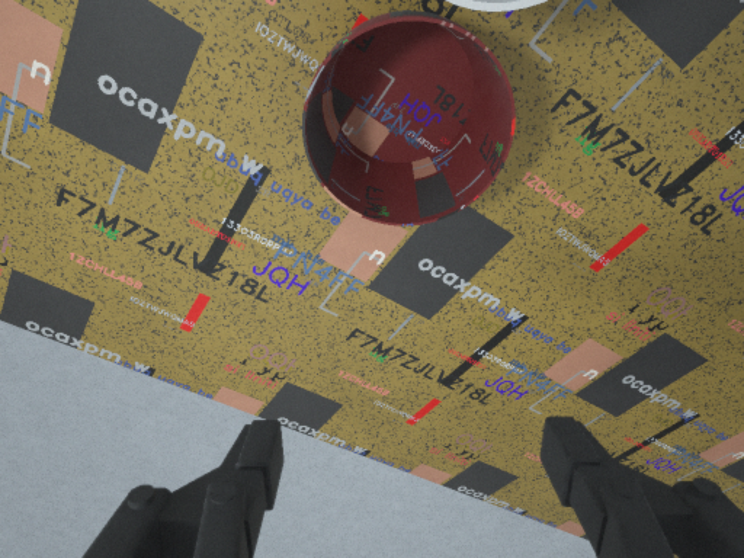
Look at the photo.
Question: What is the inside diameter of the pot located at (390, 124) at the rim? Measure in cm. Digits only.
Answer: 10

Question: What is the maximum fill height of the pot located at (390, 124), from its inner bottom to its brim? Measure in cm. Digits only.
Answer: 6

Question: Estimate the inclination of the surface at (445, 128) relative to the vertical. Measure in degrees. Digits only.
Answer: 90

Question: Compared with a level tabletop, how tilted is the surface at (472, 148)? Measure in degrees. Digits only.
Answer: 80

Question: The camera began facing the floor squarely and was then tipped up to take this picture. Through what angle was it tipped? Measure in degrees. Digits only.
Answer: 38

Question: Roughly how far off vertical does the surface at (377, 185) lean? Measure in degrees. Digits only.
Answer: 9

